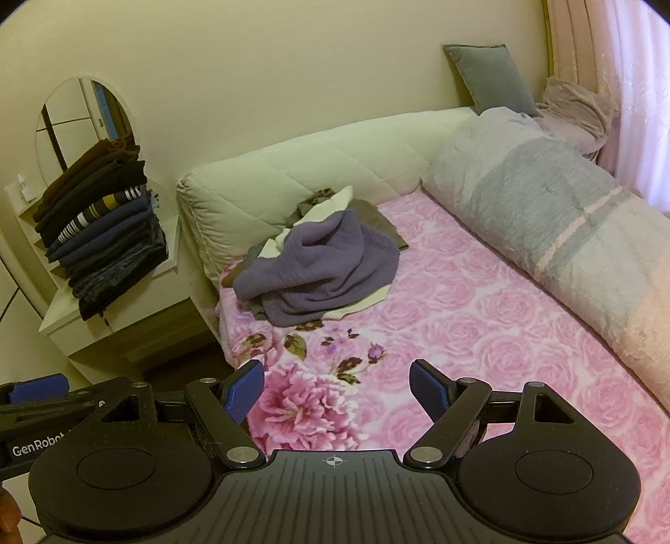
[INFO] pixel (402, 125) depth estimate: 103.3 centimeters
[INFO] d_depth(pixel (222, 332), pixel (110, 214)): 30.7 centimeters
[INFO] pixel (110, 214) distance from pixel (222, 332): 49.9 centimeters
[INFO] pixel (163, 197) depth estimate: 95.6 centimeters
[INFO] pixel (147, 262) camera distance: 73.9 centimeters
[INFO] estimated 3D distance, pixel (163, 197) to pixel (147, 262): 34.7 centimeters
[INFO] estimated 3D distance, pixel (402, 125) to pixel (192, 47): 80.7 centimeters
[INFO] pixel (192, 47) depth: 71.1 centimeters
